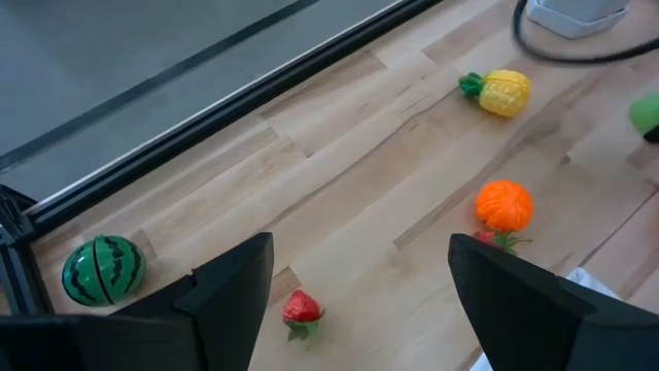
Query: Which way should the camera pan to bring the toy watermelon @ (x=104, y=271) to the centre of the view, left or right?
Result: left
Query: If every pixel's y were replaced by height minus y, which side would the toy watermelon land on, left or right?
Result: left
